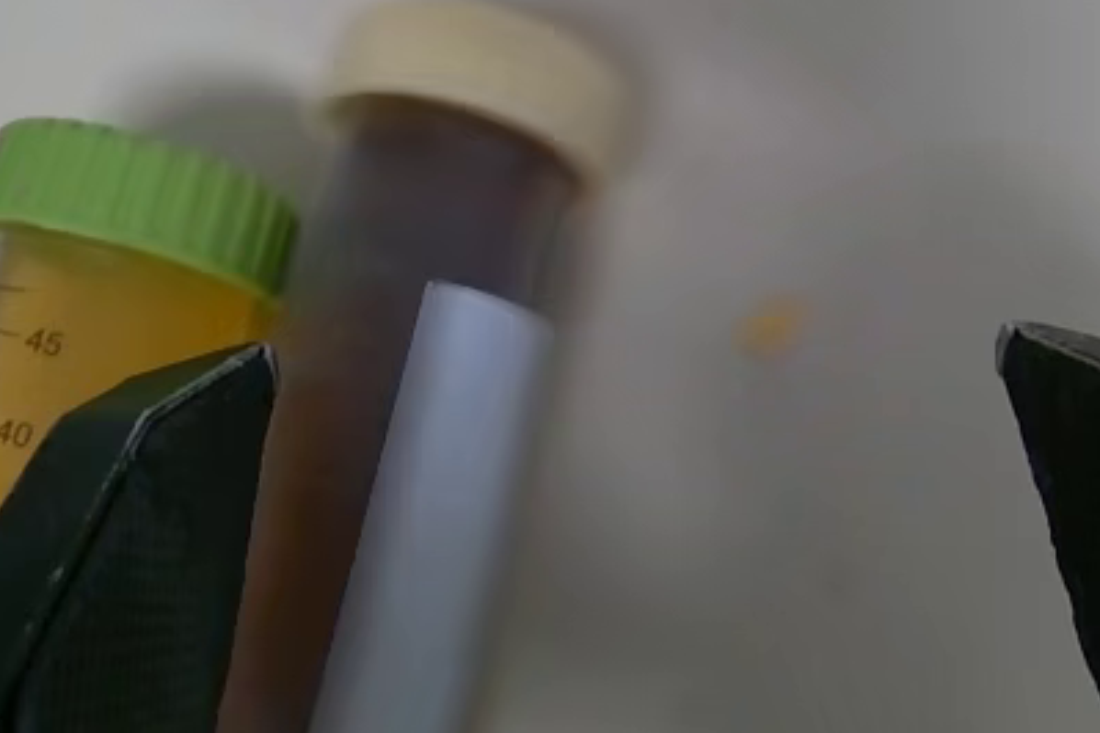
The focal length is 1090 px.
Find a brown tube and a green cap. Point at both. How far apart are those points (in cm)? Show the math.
Brown tube: at (459, 197), depth ≈ 12.1 cm
Green cap: at (73, 177), depth ≈ 11.9 cm
Gap in the image plane ≈ 4.2 cm
Depth gap = 12.1 − 11.9 = 0.2 cm
Distance = √(gap in the image plane² + depth gap²) = √(4.2² + 0.2²) = 4.2 cm
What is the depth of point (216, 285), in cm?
12.4
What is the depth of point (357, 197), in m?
0.12
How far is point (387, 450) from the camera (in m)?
0.11
